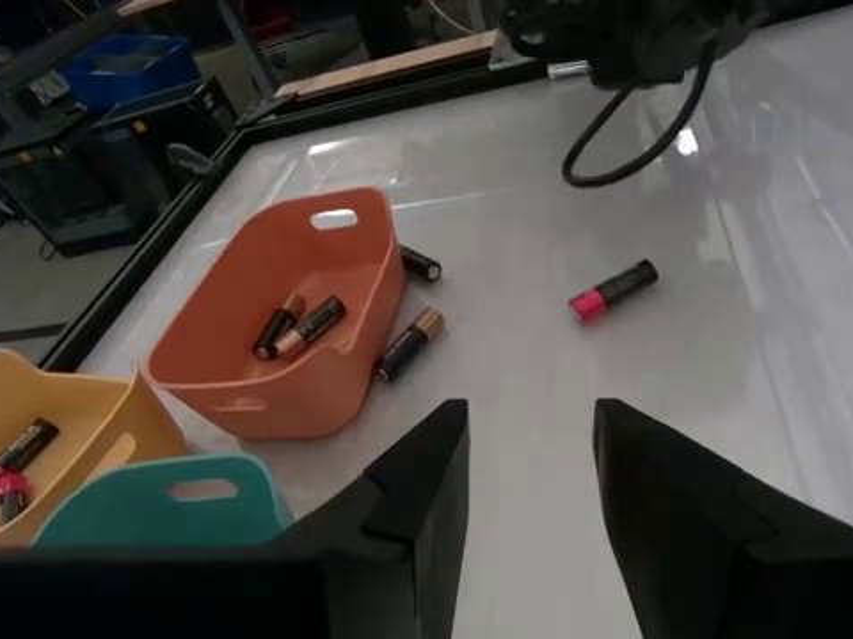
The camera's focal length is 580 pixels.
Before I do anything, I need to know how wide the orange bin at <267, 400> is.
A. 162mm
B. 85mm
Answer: A
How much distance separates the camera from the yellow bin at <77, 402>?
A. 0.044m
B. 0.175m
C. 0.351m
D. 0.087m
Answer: C
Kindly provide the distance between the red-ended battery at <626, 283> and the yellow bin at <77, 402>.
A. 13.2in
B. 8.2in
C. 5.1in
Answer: A
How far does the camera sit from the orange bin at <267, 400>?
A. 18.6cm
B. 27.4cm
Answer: B
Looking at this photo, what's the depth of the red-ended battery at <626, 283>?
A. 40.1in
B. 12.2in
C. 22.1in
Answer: B
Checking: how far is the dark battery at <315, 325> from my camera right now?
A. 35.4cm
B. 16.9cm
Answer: A
